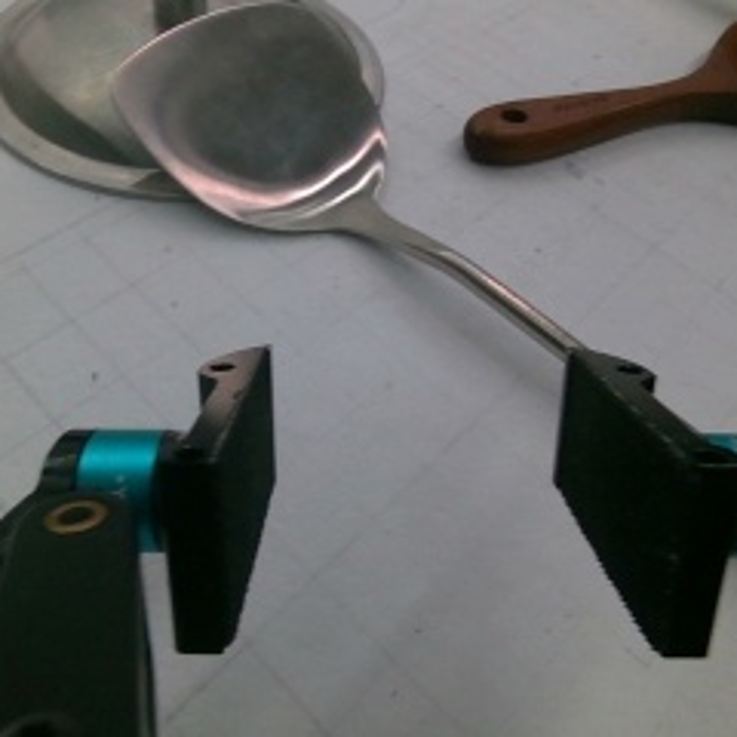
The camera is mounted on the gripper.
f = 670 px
Q: Hey, quick question: would the brown wooden handle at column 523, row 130 be too wide for the gripper if the fingers open to 0.04 m? True or false?
A: False.
Q: which way should the brown wooden handle move sideways to be horizontally centered in the image? one word please.
A: left
